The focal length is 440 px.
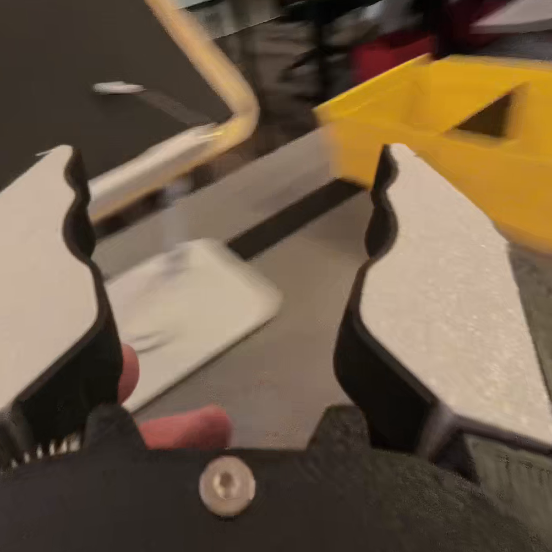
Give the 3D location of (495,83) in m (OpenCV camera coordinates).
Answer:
(0.282, -0.253, 0.562)

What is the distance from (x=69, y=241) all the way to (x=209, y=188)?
561 millimetres

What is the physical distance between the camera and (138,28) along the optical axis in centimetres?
36.2

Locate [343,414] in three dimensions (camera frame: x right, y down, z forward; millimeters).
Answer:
(9, 17, 66)

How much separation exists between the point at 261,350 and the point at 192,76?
252 millimetres

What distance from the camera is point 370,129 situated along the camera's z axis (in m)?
0.49

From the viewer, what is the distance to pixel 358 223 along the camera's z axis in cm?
51.9

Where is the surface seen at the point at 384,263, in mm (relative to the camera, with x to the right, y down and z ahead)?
(20, -4, 86)

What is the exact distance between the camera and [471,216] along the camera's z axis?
99mm

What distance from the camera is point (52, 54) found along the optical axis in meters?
0.32

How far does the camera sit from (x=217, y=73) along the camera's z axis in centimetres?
38.7

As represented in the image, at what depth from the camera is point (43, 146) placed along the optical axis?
30.3 centimetres

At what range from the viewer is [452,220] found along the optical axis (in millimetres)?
97

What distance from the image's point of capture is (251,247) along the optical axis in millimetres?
514
